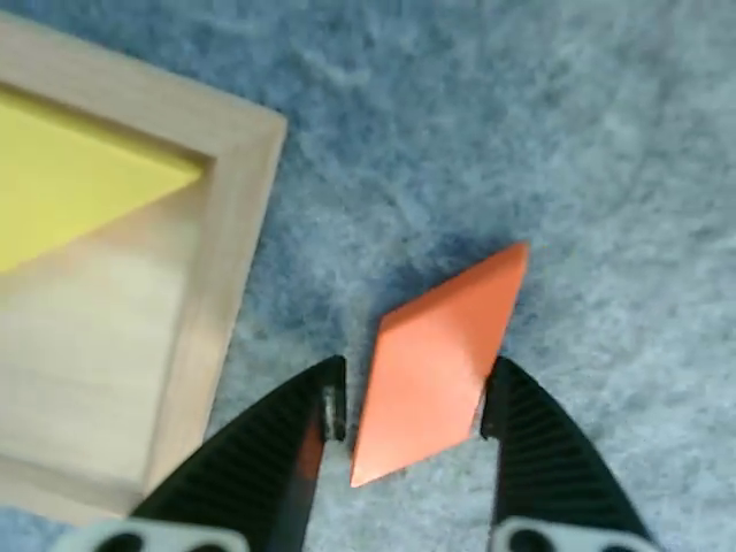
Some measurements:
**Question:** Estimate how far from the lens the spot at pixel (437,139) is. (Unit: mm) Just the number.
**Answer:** 99

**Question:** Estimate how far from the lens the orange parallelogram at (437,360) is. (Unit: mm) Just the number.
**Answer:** 110

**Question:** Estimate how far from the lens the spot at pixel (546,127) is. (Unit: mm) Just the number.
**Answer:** 97

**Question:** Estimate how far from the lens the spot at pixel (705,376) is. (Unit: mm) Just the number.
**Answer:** 120

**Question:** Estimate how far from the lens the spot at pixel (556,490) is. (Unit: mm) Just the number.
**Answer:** 84

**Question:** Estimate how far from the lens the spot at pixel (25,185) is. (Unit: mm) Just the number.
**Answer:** 96

